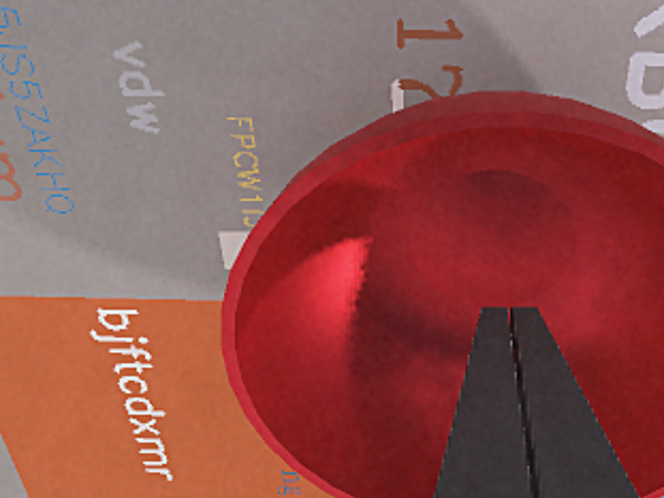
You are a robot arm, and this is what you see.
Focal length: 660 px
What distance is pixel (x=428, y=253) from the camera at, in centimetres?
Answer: Around 18.6 cm
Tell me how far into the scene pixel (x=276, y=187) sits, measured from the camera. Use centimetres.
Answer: Around 18.7 cm
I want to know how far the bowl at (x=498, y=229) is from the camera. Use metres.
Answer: Around 0.178 m
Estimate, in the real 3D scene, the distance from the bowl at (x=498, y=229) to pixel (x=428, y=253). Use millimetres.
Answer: Around 21 mm
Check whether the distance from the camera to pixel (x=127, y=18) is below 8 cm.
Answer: No
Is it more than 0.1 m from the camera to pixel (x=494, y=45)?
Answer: Yes
